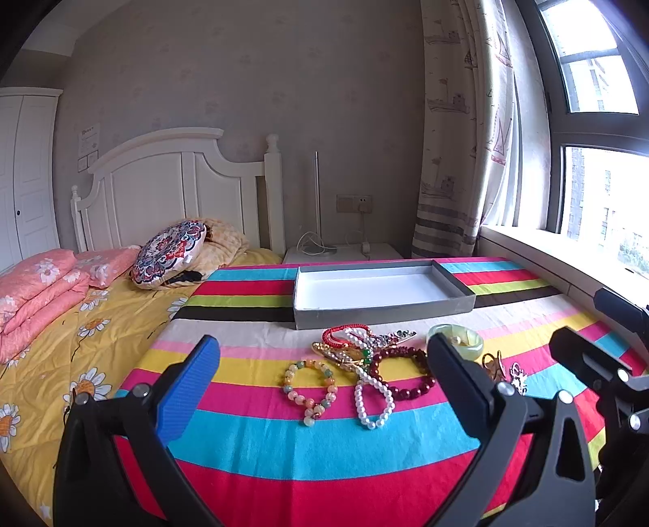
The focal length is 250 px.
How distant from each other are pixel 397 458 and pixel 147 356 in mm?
338

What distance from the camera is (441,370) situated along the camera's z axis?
3.59 inches

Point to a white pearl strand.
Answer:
[371,399]

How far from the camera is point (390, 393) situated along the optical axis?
0.221m

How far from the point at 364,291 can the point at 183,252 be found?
0.678 meters

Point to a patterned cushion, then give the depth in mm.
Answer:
(170, 251), 800 mm

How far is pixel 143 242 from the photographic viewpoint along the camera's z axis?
3.895 feet

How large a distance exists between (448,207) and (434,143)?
10.88 inches

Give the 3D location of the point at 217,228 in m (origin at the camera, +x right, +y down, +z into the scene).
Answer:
(-0.495, -0.183, 1.088)

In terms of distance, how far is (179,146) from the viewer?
40.16 inches

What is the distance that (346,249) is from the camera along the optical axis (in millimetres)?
1179

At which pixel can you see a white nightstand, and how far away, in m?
(344, 253), 1.124 m

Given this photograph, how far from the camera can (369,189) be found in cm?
118.2

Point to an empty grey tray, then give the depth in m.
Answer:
(302, 318), 0.342 m

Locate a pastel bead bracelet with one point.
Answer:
(310, 391)

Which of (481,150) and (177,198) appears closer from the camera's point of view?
(481,150)

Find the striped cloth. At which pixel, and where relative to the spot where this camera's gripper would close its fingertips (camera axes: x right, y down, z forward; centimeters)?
(284, 446), offset (-3.5, 12.4, 4.8)

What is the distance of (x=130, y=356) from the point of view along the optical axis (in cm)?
45.6

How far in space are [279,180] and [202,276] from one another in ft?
1.851

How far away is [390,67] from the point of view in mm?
951

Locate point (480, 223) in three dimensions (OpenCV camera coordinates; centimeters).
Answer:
(54.3, -15.3, 73.0)

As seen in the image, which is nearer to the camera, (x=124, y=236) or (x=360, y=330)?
(x=360, y=330)

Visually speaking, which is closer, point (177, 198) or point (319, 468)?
point (319, 468)
